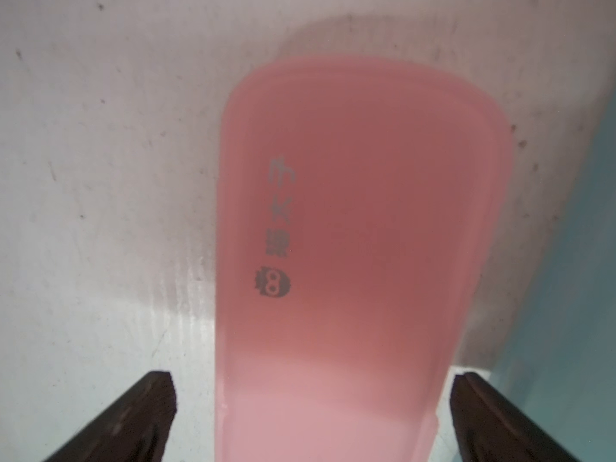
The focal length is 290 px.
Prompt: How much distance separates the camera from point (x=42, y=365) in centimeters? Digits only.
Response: 14.3

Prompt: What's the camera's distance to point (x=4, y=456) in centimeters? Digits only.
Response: 17.4

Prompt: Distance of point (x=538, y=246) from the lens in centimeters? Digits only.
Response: 8.6

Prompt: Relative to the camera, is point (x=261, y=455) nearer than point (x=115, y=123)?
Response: No

